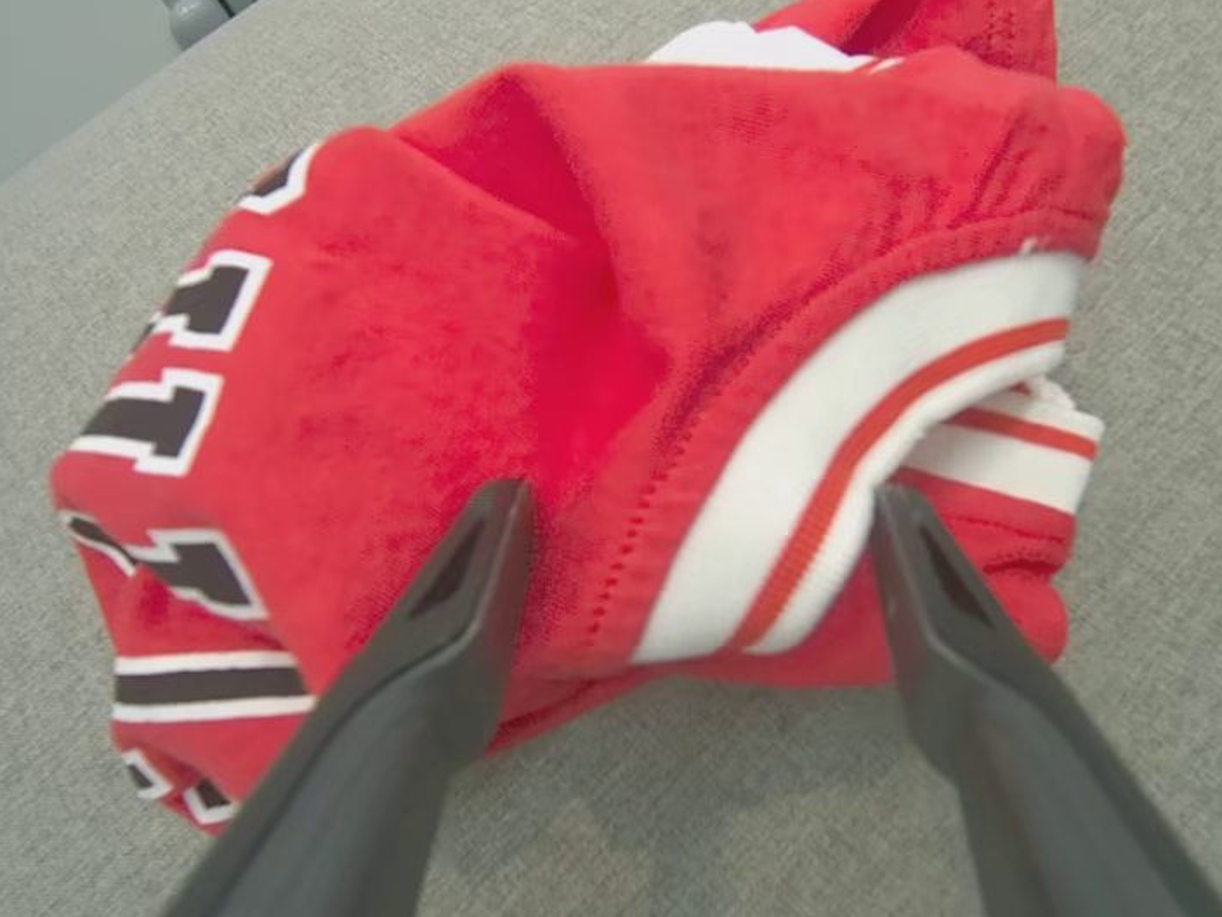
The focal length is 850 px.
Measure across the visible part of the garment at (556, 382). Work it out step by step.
True size: about 14.0 cm
Opposite edges: (54, 486), (1076, 275)
Size in the image = sqrt((1076 - 54)^2 + (486 - 275)^2) = 1044 px
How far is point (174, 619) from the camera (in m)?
0.107
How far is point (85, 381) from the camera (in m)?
0.228
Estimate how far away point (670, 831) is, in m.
0.152
